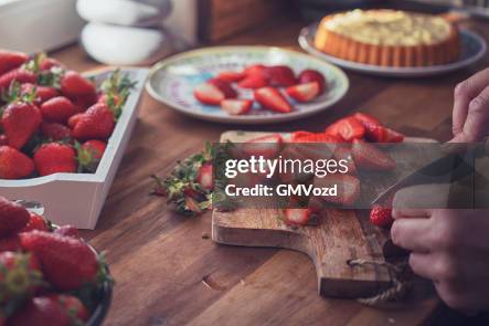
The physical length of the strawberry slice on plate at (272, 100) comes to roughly 0.05 metres.
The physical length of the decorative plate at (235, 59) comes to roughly 0.24 metres.
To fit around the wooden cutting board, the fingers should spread 0.17 metres.
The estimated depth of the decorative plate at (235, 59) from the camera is 1.58 metres.
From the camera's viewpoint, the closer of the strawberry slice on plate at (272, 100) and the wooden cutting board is the wooden cutting board.
